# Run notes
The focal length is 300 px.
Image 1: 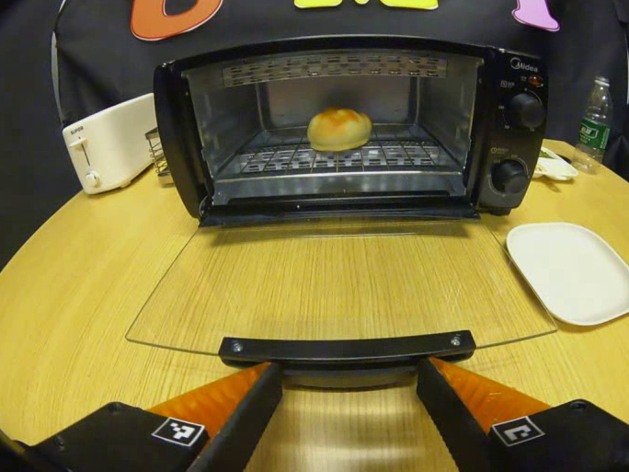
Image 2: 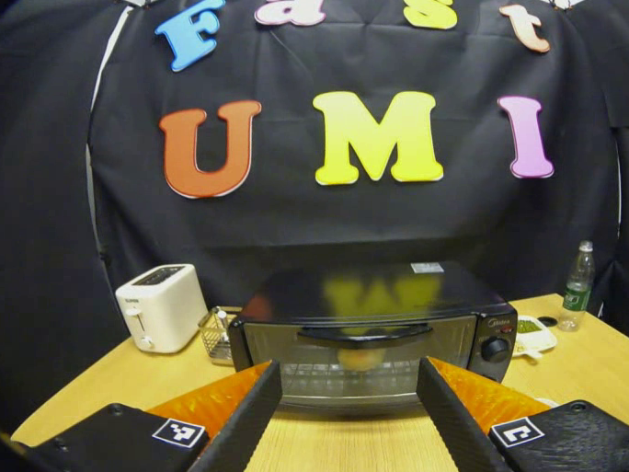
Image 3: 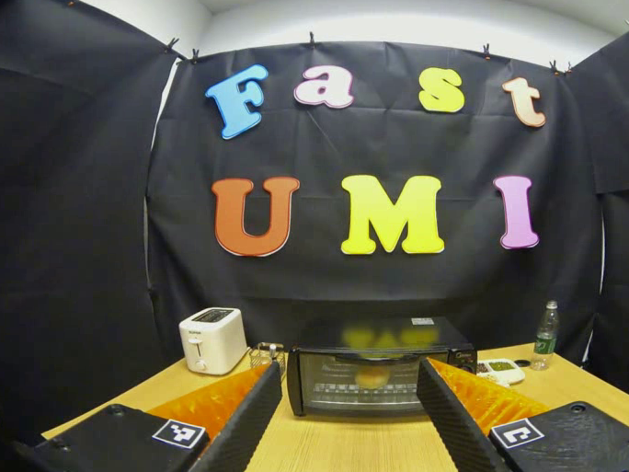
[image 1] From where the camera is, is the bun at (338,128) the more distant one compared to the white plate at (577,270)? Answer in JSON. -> {"estimate": true}
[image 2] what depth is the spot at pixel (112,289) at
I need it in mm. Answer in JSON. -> {"estimate_mm": 807}
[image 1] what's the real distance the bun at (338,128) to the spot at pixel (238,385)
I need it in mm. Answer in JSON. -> {"estimate_mm": 269}
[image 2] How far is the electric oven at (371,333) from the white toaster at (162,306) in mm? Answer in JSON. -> {"estimate_mm": 427}
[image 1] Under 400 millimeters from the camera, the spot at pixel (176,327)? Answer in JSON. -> {"estimate": true}
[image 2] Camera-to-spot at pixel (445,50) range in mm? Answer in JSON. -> {"estimate_mm": 647}
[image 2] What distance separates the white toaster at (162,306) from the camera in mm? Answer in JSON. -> {"estimate_mm": 501}
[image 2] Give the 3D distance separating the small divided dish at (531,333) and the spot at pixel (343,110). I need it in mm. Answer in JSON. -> {"estimate_mm": 735}
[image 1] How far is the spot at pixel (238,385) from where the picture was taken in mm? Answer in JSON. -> {"estimate_mm": 115}
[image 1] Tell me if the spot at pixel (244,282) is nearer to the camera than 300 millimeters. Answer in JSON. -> {"estimate": true}
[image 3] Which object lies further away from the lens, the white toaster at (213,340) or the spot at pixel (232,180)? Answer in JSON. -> {"estimate": "spot at pixel (232,180)"}
